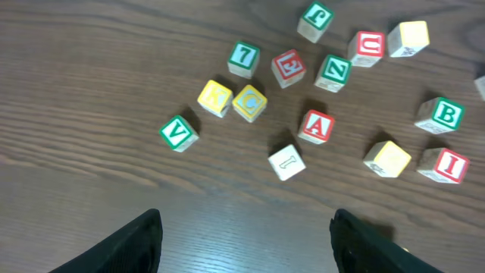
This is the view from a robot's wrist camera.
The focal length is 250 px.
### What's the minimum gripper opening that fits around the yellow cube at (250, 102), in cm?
Around 3.3 centimetres.

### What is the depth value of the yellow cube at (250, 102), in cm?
Around 27.9 centimetres.

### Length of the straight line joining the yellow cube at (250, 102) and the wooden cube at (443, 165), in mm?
Around 220 millimetres.

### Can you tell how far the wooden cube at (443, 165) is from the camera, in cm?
Around 26.3 centimetres.

